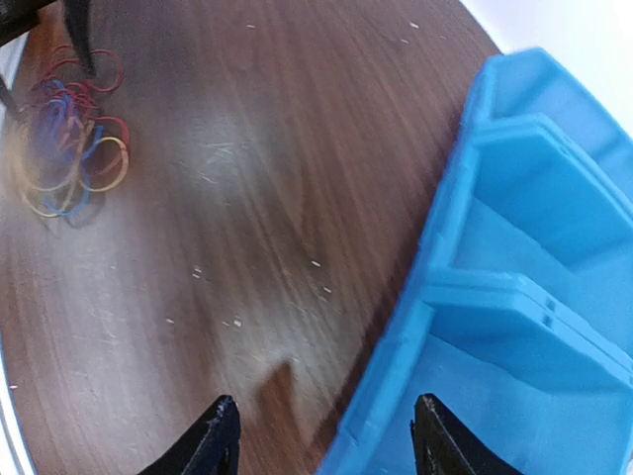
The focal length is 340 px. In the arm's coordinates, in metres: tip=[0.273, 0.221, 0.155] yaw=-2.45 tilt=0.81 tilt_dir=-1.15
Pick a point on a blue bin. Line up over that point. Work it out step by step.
Blue bin: pixel (510, 326)
Going straight down, the gripper lands at: (273, 381)
Gap right in the image ≈ 0.135 m
Gap up in the image ≈ 0.028 m
Image right, in the arm's axes = (cos(yaw), sin(yaw)) = (cos(-2.45), sin(-2.45)) = (-0.770, -0.638)
Image up, in the arm's axes = (-sin(yaw), cos(yaw)) = (0.638, -0.770)
Move = gap right · image right + gap up · image up = 0.135 · (-0.770, -0.638) + 0.028 · (0.638, -0.770) = (-0.086, -0.108) m
New position = tip + move = (0.273, 0.221) + (-0.086, -0.108) = (0.187, 0.113) m
Distance to move = √((-0.086)² + (-0.108)²) = 0.138 m
Lined up already (within 0.02 m)? 0.138 ≥ 0.02, so no
